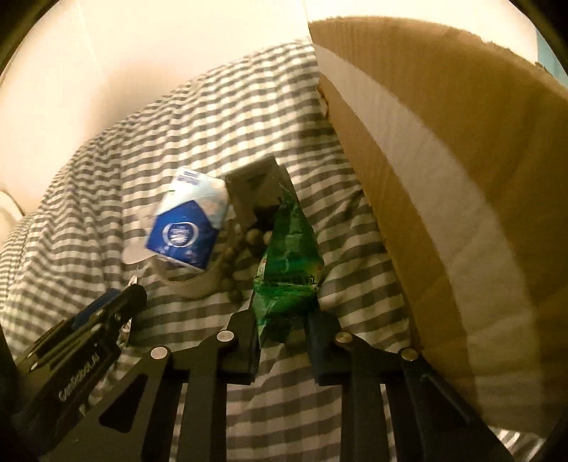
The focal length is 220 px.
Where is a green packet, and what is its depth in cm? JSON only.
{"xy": [289, 256], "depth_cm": 9.9}
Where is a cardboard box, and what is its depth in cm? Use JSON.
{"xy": [444, 178], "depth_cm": 4.4}
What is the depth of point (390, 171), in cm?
8.3
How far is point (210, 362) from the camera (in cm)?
6.2
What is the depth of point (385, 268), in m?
0.141
